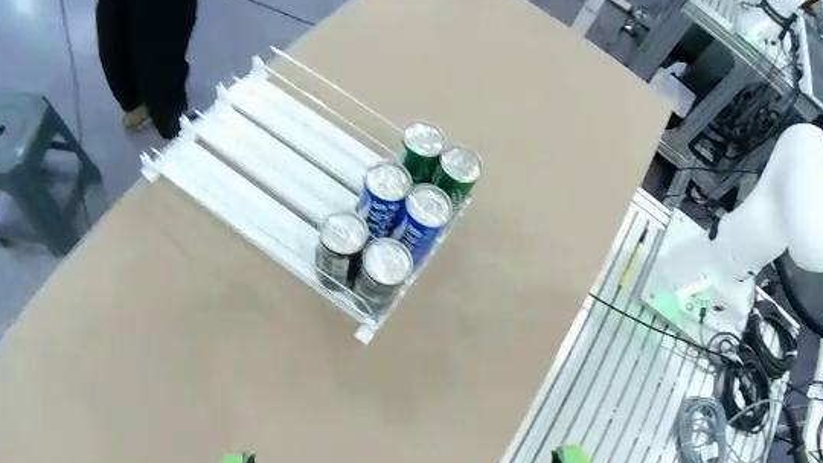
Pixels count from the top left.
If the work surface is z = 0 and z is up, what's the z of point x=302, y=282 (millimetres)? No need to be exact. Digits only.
0
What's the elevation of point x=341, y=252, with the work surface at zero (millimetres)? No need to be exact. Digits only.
126
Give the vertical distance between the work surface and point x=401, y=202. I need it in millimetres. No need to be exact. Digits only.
135
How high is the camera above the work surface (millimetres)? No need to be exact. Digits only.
646
